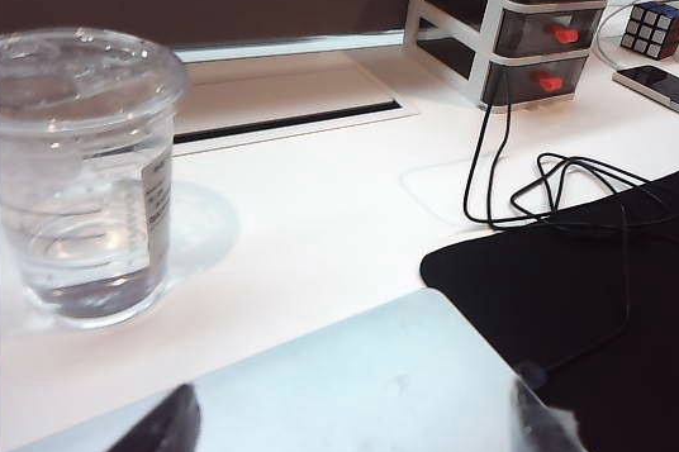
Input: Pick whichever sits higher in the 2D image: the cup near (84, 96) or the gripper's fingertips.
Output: the cup near (84, 96)
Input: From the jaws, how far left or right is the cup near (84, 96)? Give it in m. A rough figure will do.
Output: 0.12 meters to the left
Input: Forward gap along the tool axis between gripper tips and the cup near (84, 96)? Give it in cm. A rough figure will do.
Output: 16 centimeters
